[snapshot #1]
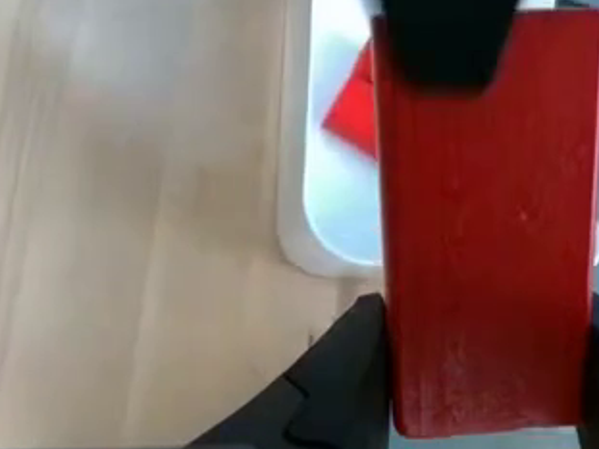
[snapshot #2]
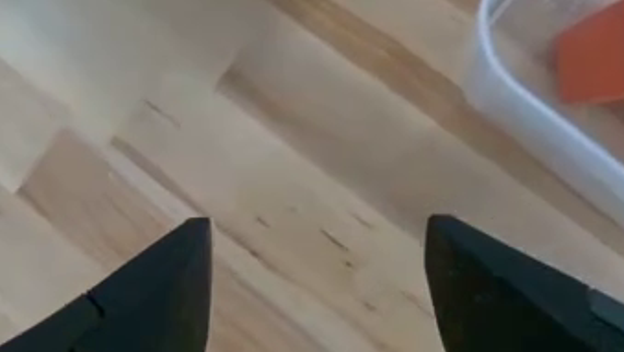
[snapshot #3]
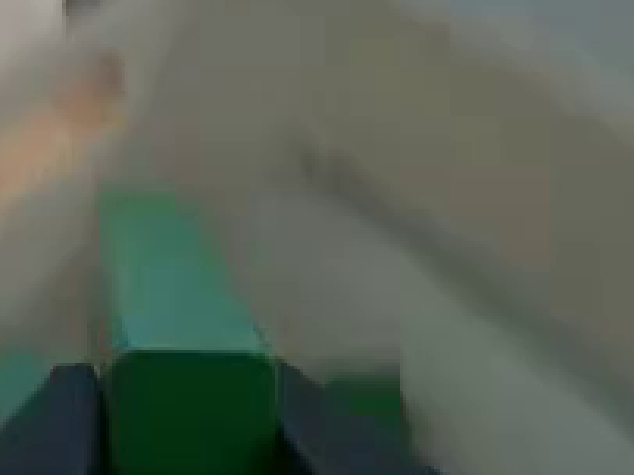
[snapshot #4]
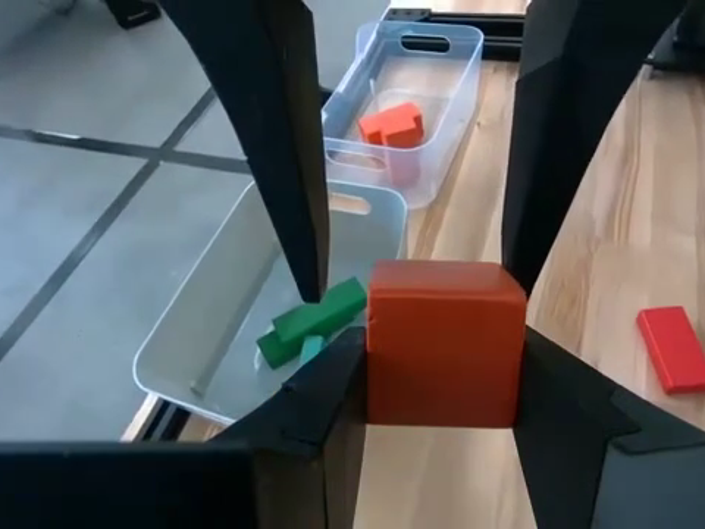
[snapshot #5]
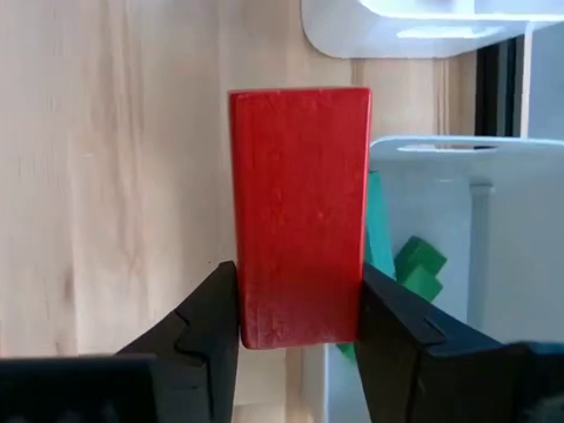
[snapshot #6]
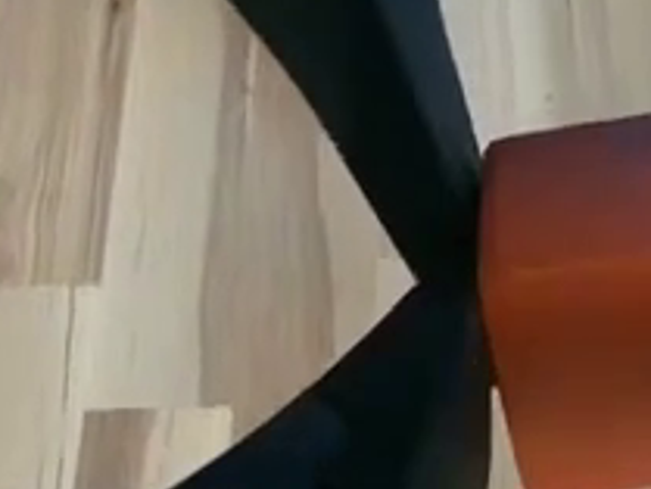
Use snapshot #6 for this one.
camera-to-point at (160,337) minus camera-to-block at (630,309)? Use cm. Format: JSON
{"answer_cm": 23.9}
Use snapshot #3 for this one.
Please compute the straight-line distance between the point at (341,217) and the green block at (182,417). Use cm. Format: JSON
{"answer_cm": 17.7}
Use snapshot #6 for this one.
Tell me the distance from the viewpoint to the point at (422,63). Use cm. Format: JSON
{"answer_cm": 11.4}
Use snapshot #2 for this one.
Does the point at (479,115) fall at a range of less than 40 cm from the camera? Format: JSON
{"answer": true}
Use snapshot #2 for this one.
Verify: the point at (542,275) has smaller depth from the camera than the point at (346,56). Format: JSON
{"answer": true}
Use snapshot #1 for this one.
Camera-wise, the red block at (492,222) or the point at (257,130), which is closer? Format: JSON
{"answer": "red block at (492,222)"}
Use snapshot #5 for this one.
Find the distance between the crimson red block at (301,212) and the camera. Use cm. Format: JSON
{"answer_cm": 8.2}
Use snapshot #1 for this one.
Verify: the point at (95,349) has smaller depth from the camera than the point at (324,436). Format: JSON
{"answer": false}
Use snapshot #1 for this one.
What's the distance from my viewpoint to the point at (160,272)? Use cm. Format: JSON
{"answer_cm": 29.6}
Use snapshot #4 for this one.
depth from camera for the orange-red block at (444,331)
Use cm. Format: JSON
{"answer_cm": 9.0}
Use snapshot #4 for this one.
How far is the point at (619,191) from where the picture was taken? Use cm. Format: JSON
{"answer_cm": 42.0}
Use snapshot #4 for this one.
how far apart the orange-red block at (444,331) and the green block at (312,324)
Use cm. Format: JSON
{"answer_cm": 28.4}
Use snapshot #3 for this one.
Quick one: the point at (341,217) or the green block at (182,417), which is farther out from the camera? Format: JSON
{"answer": "point at (341,217)"}
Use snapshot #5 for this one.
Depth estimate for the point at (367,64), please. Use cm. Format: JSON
{"answer_cm": 26.5}
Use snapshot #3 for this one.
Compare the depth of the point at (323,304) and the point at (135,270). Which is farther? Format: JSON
{"answer": "point at (323,304)"}
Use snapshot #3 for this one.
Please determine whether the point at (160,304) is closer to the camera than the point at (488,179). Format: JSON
{"answer": true}
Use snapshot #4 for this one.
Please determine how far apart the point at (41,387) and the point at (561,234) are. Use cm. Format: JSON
{"answer_cm": 171.3}
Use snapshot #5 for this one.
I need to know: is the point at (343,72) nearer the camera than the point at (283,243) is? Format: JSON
{"answer": false}
